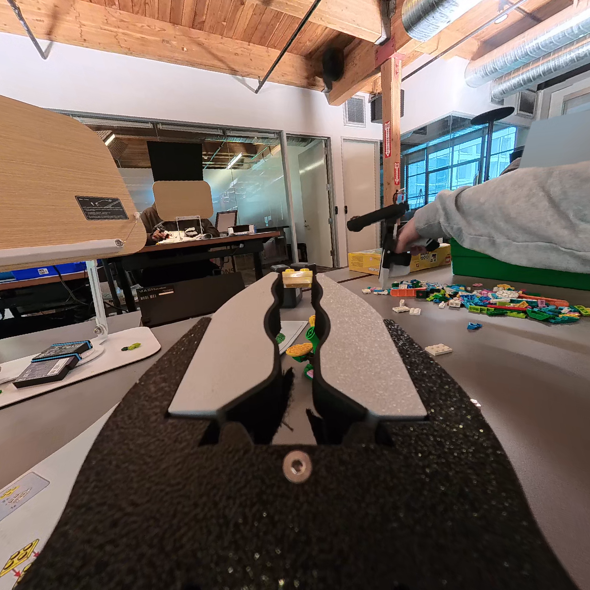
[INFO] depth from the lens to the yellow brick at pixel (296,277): 0.4 feet.
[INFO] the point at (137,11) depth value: 9.2 feet.
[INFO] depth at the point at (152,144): 4.4 feet.
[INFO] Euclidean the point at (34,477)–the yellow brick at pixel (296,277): 0.8 feet.
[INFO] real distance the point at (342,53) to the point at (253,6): 5.0 feet.
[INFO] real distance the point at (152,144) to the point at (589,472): 5.8 feet.
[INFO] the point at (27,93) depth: 8.5 feet.
